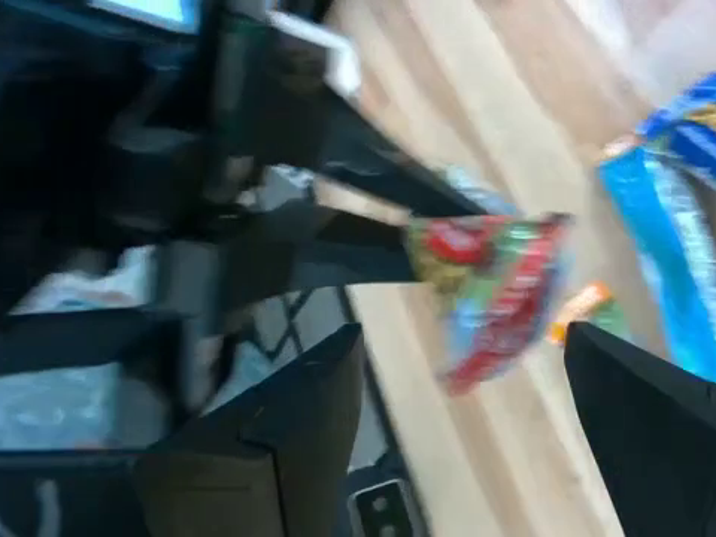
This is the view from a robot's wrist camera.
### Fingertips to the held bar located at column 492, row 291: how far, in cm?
1.7 cm, roughly.

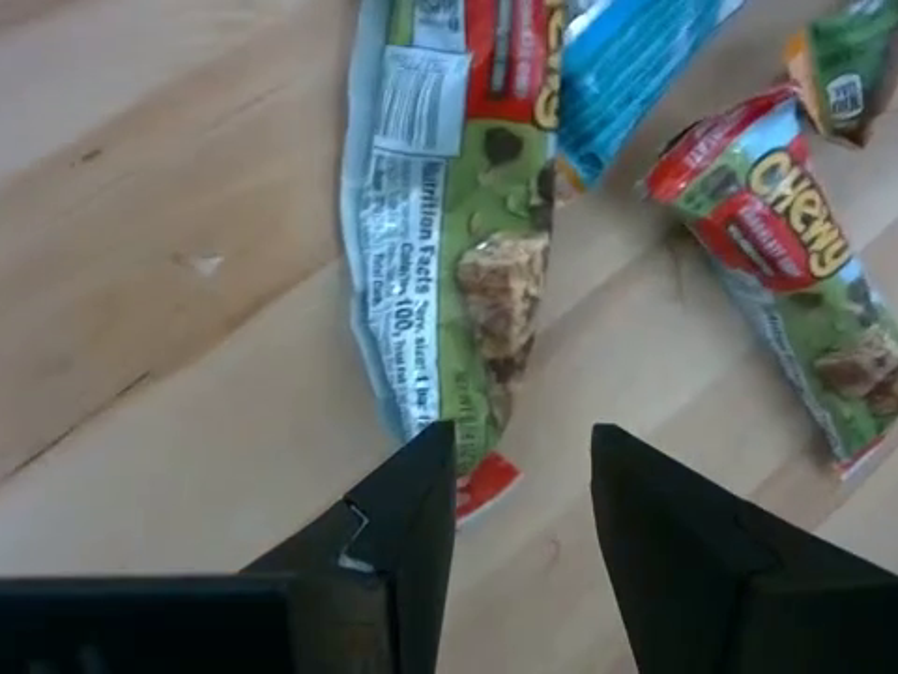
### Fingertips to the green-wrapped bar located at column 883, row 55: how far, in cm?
12.8 cm, roughly.

